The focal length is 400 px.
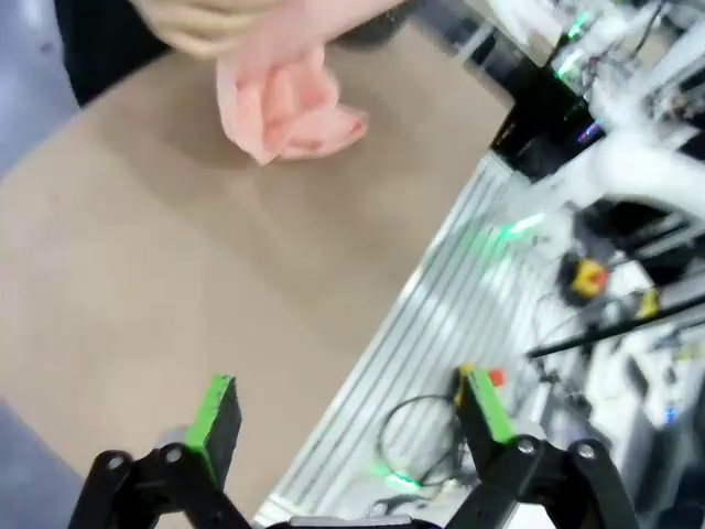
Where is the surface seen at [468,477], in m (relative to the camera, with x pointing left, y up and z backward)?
(-0.229, -0.404, -0.688)

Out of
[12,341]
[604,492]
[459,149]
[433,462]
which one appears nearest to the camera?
[604,492]

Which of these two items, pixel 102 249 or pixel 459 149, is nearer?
pixel 102 249

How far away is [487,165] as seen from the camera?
40.95 inches

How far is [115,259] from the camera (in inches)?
18.94

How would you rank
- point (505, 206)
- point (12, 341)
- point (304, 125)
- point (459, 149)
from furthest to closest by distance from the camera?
point (505, 206), point (459, 149), point (304, 125), point (12, 341)

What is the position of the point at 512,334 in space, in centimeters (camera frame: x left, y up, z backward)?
(-37.8, -14.8, -88.1)

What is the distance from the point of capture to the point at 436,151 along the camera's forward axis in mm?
775

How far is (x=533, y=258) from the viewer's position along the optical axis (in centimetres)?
96.0

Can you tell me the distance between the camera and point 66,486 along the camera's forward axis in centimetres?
99.4

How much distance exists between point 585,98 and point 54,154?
1.913 m

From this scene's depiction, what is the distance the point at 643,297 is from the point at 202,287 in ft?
3.962

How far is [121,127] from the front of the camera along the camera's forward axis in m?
0.537

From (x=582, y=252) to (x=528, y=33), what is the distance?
1.115 m

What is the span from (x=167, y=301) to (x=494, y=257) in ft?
2.428

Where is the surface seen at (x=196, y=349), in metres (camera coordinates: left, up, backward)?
(0.203, -0.103, -0.491)

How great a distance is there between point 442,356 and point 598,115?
145.8 centimetres

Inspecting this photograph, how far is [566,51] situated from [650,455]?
175.6 centimetres

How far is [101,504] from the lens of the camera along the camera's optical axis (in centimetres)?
7.3

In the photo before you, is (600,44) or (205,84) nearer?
(205,84)

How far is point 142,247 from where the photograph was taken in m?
0.501

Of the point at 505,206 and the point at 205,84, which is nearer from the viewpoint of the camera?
the point at 205,84

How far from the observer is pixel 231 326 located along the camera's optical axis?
1.703 feet
